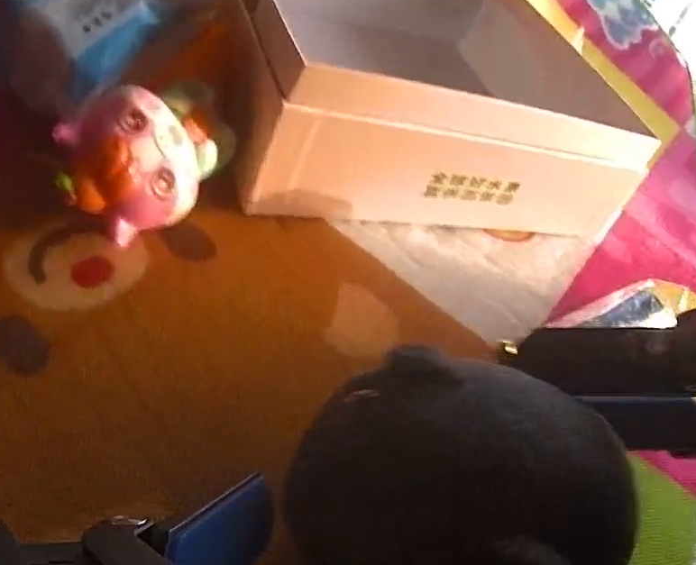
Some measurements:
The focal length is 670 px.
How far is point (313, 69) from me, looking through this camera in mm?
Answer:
225
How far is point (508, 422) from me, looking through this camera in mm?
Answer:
113
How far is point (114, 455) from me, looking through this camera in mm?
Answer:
173
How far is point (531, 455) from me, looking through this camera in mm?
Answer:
110
